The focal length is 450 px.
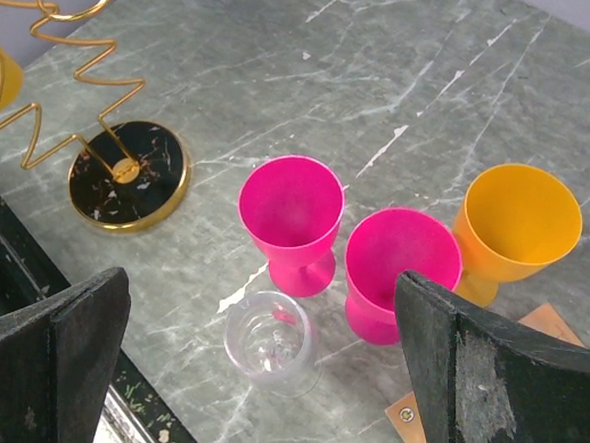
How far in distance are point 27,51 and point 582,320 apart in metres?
0.83

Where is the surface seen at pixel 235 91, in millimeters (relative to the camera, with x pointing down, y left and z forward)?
(-179, 83, 616)

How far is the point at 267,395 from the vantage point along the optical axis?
453 mm

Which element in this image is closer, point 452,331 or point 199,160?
point 452,331

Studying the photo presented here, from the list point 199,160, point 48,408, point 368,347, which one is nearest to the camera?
point 48,408

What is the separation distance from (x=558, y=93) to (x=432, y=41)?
0.17 m

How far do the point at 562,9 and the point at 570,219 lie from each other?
42.2cm

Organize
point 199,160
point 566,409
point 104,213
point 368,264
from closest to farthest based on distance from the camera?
point 566,409 < point 368,264 < point 104,213 < point 199,160

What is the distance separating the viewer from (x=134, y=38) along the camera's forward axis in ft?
2.21

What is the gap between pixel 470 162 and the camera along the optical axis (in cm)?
54.4

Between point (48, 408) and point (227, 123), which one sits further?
point (227, 123)

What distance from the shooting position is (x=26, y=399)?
83 mm

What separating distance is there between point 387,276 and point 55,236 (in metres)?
0.41

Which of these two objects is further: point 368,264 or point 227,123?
point 227,123

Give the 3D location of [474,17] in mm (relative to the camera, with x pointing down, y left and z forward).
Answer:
(-287, -252, 636)

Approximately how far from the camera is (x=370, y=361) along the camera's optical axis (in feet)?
1.51

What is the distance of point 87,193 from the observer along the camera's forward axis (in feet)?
1.79

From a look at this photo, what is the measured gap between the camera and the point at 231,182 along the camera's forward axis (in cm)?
55.8

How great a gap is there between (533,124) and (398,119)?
0.536ft

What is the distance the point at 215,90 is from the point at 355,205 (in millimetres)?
259

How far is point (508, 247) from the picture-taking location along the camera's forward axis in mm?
418

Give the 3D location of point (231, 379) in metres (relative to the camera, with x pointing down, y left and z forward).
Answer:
(0.165, 0.066, 0.462)

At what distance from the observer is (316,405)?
0.45 metres
